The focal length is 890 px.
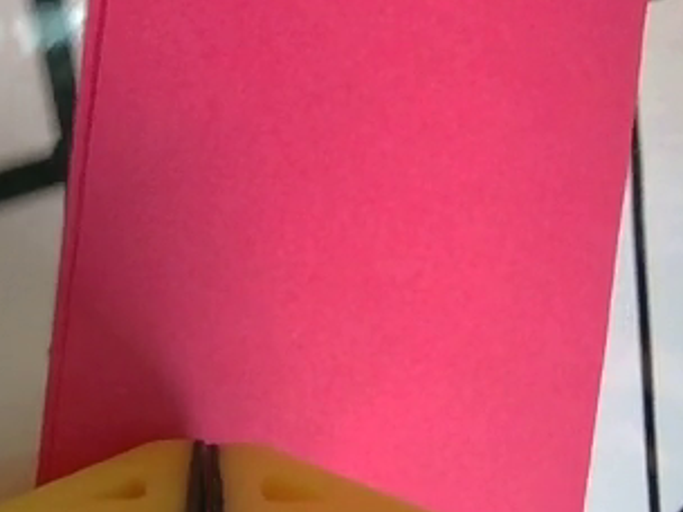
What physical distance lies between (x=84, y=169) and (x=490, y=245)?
0.211ft

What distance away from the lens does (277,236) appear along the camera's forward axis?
0.100m

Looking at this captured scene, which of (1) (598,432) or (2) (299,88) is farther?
(1) (598,432)

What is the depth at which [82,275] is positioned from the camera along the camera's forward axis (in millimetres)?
83

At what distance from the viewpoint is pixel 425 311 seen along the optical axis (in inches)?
4.73

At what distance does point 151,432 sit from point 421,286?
42 millimetres

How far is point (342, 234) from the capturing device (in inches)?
4.24

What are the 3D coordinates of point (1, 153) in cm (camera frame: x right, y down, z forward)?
(-3.0, -0.9, 7.5)

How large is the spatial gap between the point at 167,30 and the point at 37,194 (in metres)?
0.021

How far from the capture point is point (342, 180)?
106mm

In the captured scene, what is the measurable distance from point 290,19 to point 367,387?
47mm

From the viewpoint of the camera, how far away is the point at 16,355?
8.0 centimetres

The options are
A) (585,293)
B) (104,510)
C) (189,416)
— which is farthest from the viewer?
(585,293)

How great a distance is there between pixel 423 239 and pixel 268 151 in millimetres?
29

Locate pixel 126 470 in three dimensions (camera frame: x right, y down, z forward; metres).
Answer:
(-0.020, 0.020, 0.083)

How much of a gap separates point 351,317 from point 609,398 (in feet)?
0.217

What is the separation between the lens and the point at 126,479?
82 mm

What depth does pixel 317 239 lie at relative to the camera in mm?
105

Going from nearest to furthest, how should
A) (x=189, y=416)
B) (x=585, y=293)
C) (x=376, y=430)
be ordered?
1. (x=189, y=416)
2. (x=376, y=430)
3. (x=585, y=293)

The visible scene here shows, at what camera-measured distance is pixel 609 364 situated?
15.8 centimetres

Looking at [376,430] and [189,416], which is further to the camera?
[376,430]

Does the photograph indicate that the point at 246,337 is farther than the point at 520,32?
No

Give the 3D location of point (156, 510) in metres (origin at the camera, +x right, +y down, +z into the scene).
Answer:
(-0.016, 0.022, 0.076)
